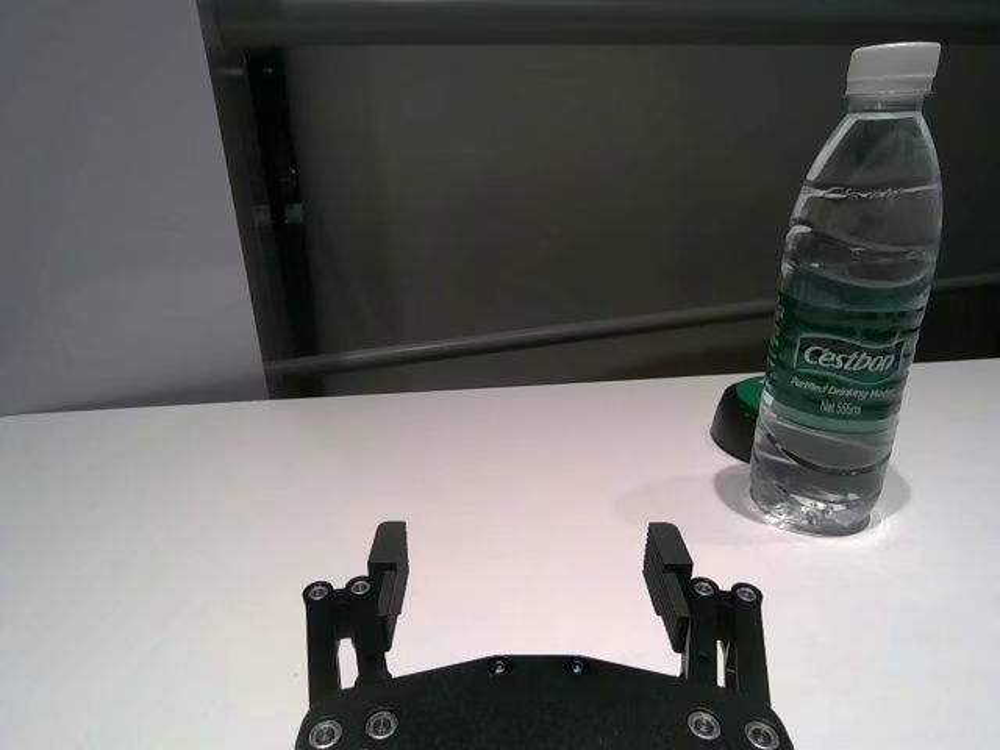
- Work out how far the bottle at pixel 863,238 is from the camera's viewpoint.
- 25.7 cm
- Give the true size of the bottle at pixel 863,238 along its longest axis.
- 22.3 cm
